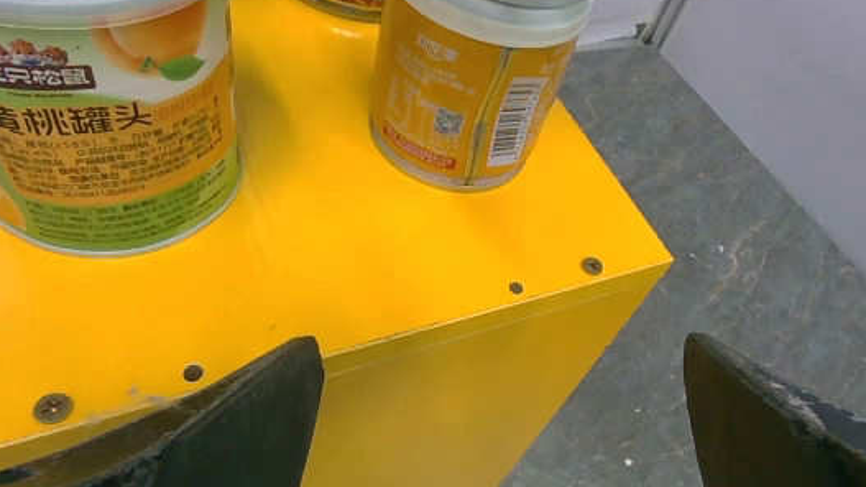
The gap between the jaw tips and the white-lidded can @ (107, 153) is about 10.8 cm.
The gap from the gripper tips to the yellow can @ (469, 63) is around 9.5 cm.
